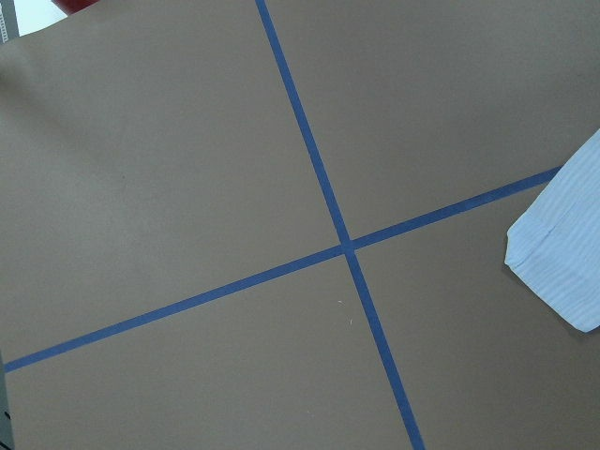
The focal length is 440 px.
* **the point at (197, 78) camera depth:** 48.2 cm
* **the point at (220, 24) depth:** 48.9 cm
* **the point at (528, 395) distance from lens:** 36.3 cm
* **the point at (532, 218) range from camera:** 38.5 cm
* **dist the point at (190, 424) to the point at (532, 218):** 36.7 cm
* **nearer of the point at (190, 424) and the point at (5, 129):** the point at (190, 424)
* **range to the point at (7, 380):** 46.1 cm
